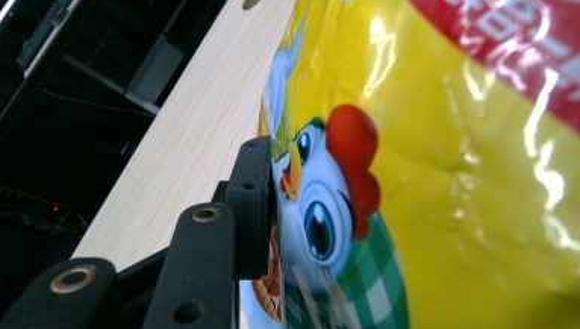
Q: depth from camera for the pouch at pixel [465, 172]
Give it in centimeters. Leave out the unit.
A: 4.8
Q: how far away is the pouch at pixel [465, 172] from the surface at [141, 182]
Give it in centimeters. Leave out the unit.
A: 44.6
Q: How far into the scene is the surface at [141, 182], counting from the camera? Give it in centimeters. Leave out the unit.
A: 43.5
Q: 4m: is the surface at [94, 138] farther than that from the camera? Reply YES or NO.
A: NO
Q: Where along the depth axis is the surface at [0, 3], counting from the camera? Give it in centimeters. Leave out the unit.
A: 125.0
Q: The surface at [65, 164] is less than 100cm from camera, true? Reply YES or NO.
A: NO
